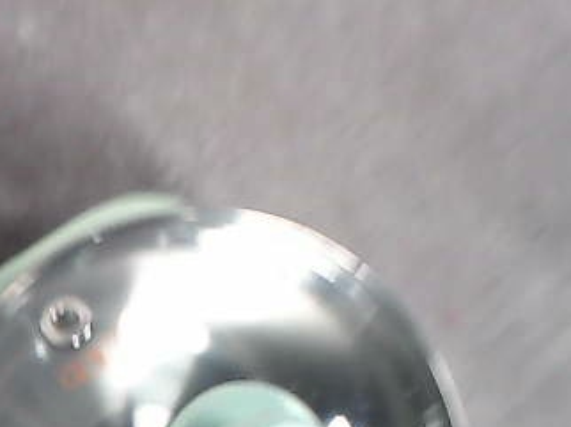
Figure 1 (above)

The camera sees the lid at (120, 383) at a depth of 0.21 meters.
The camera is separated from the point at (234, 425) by 0.19 meters.
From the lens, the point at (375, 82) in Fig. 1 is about 0.47 meters away.
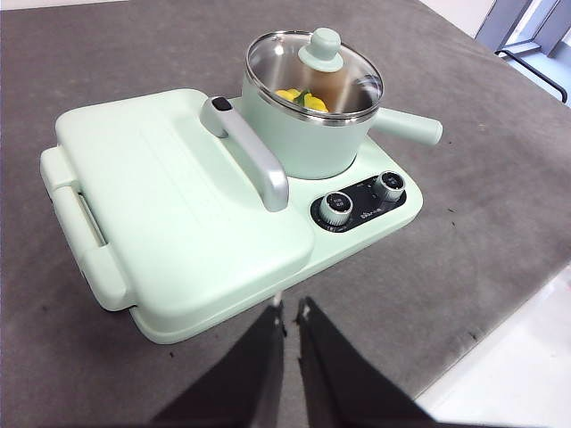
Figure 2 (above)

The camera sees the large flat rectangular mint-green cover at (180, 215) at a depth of 0.36 meters.
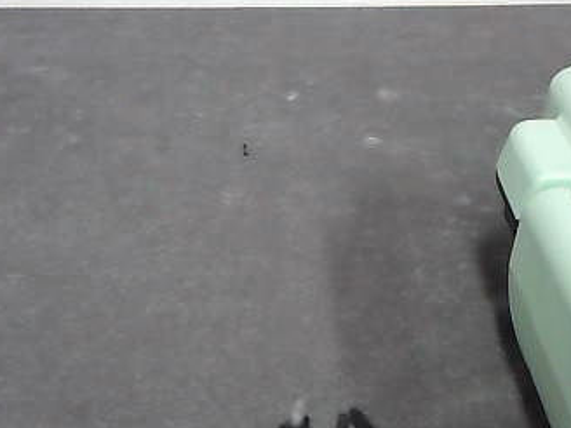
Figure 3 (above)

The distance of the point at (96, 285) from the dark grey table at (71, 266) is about 0.02 meters.
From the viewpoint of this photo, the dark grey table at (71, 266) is 0.36 meters away.
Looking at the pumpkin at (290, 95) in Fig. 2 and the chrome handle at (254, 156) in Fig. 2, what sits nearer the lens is the chrome handle.
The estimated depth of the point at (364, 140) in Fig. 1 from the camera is 0.46 meters.
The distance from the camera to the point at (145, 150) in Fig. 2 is 0.40 meters.
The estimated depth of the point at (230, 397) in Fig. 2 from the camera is 0.07 meters.
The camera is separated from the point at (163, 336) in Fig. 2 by 0.33 meters.
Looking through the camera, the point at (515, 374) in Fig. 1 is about 0.45 meters away.
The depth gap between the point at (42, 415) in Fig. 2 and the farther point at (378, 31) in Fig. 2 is 0.55 meters.
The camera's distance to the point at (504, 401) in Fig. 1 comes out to 0.44 meters.
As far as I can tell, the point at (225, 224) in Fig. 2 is 0.36 meters from the camera.
